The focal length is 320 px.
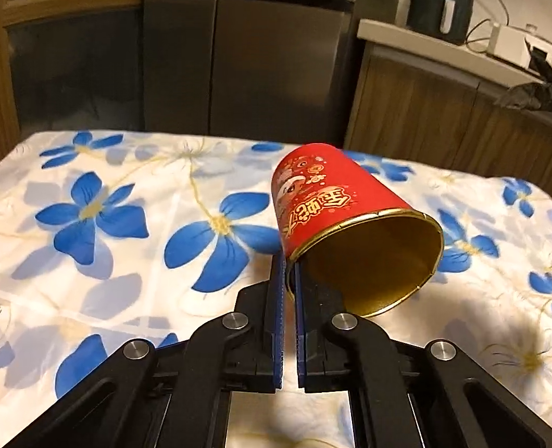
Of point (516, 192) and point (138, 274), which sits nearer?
point (138, 274)

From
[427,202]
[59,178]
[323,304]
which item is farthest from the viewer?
[427,202]

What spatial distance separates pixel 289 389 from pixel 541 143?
2.794 feet

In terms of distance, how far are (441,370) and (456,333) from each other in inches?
5.82

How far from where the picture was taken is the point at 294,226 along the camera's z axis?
0.123 m

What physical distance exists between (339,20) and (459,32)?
52.7 cm

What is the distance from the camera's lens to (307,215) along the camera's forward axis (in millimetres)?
123

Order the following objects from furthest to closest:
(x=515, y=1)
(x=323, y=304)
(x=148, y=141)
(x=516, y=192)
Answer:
1. (x=515, y=1)
2. (x=516, y=192)
3. (x=148, y=141)
4. (x=323, y=304)

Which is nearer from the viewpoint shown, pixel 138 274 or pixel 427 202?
pixel 138 274

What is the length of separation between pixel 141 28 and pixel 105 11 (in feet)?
0.568

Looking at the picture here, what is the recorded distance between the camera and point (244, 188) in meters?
0.281

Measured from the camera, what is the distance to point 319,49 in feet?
2.107

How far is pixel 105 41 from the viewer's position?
2.731 feet

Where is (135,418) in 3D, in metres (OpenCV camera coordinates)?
(-0.031, 0.043, 0.055)

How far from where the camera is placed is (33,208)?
0.210 m

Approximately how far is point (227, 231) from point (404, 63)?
2.283 ft

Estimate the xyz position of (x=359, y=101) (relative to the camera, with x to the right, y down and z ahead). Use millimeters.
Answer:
(225, -329, 792)

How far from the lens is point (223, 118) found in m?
0.881

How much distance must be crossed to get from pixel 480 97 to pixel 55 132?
2.863 feet

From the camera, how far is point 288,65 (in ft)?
2.292

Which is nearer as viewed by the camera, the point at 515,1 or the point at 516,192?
the point at 516,192

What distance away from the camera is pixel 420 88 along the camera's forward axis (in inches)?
27.25

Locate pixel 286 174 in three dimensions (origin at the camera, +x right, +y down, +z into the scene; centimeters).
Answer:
(0.5, -2.5, 16.0)
